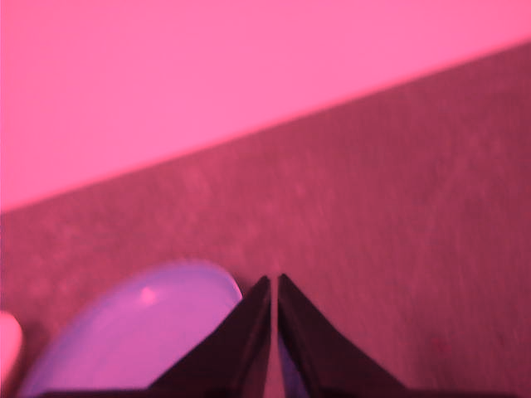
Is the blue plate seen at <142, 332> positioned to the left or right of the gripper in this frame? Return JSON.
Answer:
{"answer": "left"}
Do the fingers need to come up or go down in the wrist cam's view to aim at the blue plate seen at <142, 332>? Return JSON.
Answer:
{"answer": "down"}
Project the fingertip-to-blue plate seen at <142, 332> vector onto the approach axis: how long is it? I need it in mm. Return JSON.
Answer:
{"answer_mm": 182}
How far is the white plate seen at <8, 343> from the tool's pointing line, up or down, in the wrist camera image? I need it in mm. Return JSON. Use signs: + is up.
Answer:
{"up_mm": -217}
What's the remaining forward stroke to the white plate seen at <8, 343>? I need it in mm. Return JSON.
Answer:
{"answer_mm": 211}
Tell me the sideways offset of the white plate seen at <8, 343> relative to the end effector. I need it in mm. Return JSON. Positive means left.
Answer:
{"left_mm": 281}
